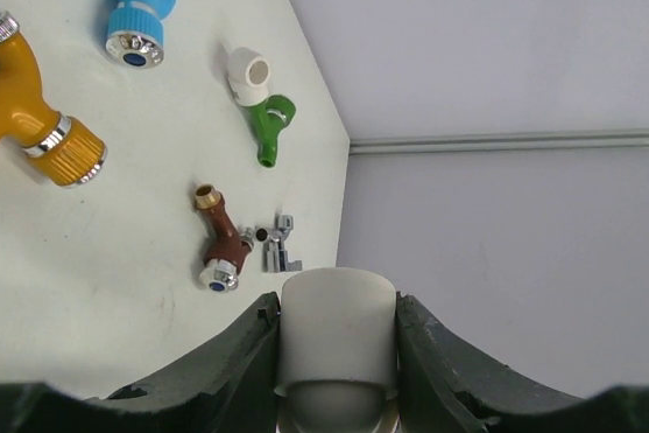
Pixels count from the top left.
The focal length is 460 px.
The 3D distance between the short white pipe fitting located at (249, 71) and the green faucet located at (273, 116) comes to 87 mm.
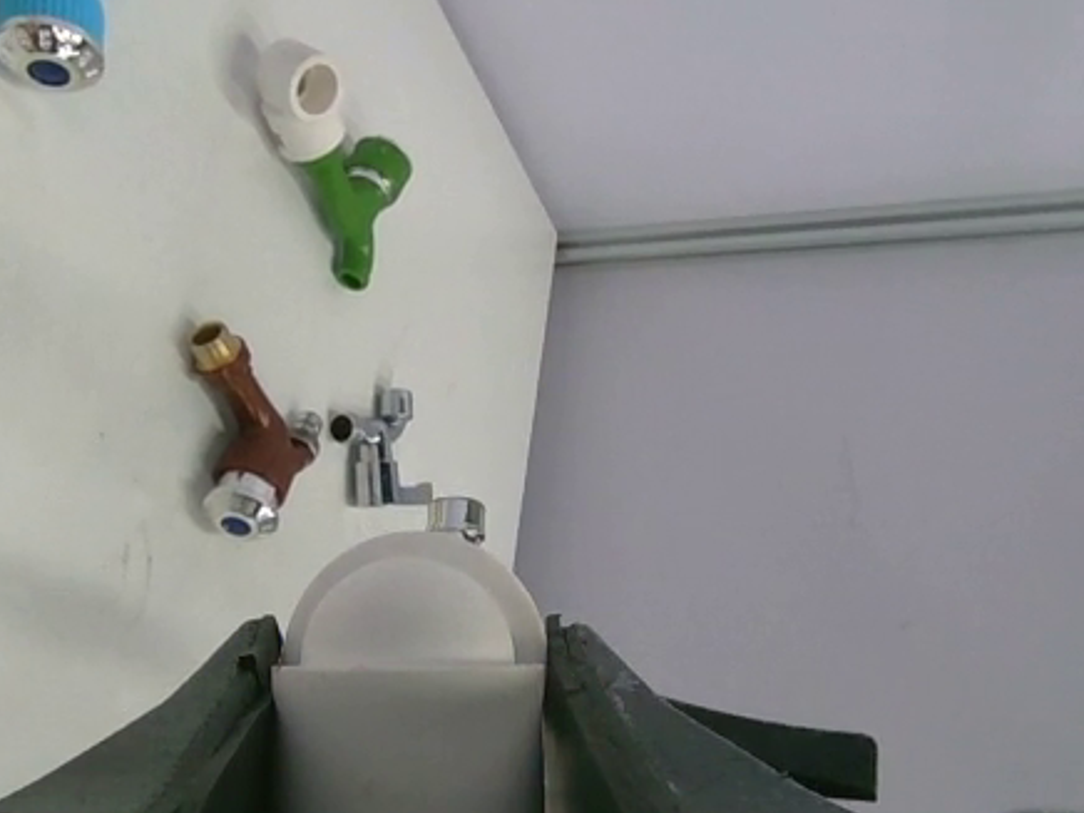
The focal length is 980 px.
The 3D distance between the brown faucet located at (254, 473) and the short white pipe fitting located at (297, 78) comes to 194 mm.
